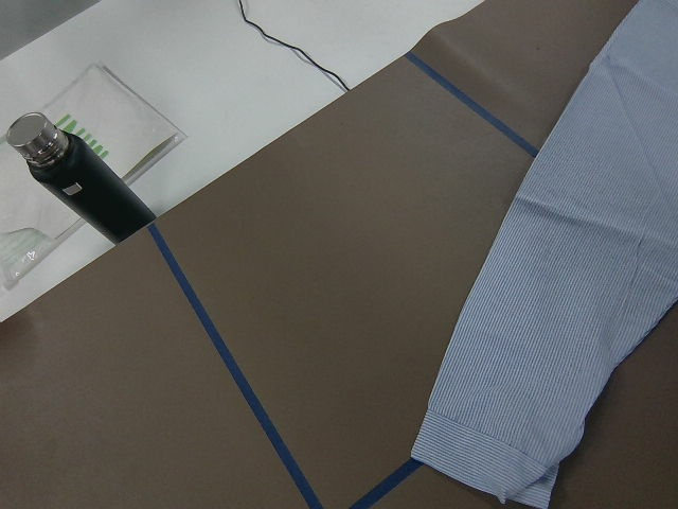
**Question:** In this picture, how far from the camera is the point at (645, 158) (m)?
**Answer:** 0.524 metres

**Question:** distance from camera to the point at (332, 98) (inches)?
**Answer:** 31.2 inches

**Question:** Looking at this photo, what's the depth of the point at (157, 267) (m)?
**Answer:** 0.574 metres

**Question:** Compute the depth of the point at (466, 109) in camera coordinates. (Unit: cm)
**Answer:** 59.8 centimetres

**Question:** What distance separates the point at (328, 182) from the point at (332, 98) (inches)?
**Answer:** 10.4 inches

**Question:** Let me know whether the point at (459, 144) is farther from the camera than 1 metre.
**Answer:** no

